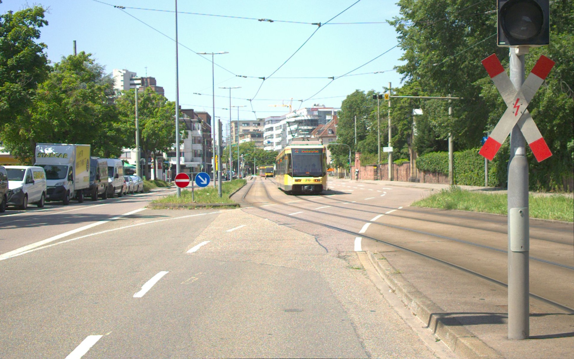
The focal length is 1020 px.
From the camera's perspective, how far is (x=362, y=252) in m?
17.7

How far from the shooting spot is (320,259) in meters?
16.4

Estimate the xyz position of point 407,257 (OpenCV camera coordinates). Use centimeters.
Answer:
(191, 126, 1594)

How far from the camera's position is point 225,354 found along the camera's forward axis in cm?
819

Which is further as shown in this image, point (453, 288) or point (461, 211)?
point (461, 211)

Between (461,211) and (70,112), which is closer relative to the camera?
(461,211)

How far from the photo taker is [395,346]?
8.66m

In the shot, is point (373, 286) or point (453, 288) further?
point (373, 286)

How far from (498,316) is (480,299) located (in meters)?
1.24

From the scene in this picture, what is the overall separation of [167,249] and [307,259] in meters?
3.58

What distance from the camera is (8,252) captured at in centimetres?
1880

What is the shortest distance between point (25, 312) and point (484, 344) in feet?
16.9

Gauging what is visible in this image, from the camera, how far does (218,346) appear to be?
28.4ft

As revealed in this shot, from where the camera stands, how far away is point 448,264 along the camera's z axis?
1477 centimetres

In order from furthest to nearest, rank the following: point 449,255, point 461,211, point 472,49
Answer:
point 472,49 → point 461,211 → point 449,255

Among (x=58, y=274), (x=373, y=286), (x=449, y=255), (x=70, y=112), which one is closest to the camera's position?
(x=373, y=286)

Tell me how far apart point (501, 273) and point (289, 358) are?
5.99 metres

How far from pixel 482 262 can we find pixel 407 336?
19.8 ft

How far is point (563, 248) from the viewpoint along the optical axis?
17.4 m

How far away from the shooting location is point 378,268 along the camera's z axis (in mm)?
15213

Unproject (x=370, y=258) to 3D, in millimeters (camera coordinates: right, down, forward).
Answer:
(1384, 1327, 16601)

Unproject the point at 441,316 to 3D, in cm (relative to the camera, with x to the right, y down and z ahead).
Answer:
(145, 129, 950)

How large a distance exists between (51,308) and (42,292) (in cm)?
157
